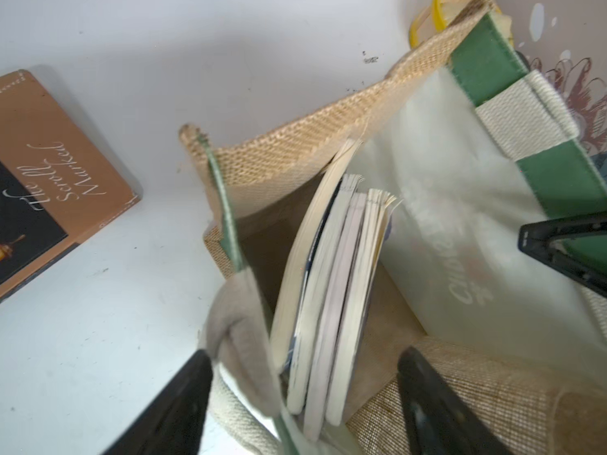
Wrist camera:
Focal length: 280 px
Is it true that the part of the bag at pixel [470, 147] is anywhere but the left half of the image?
yes
Between saying the brown book at pixel [17, 188] is on the photo's right and saying it is on the photo's left, which is accurate, the first or the second?
the second
